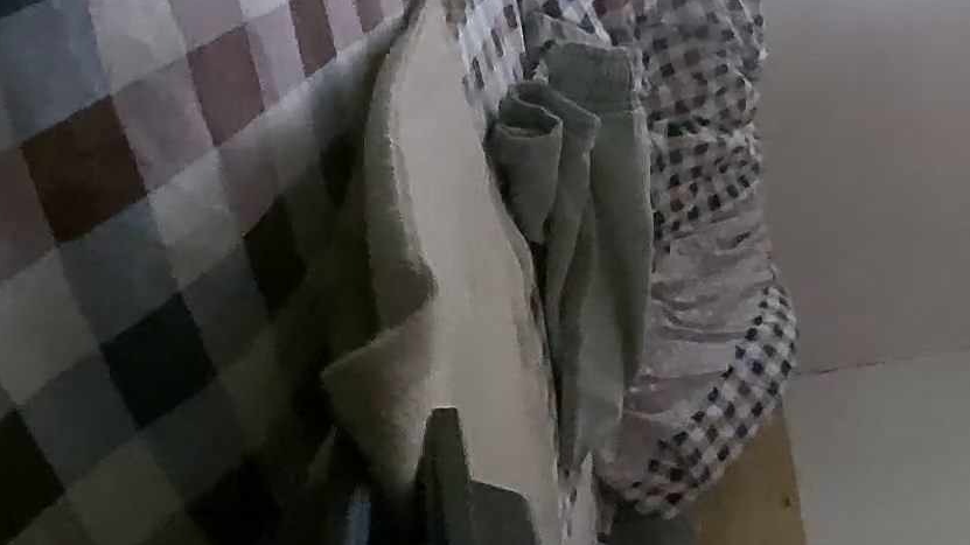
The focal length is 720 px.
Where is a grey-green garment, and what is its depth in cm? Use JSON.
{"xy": [567, 146], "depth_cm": 52.0}
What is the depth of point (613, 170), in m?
0.560
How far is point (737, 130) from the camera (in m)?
1.107
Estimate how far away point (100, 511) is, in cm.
15.6
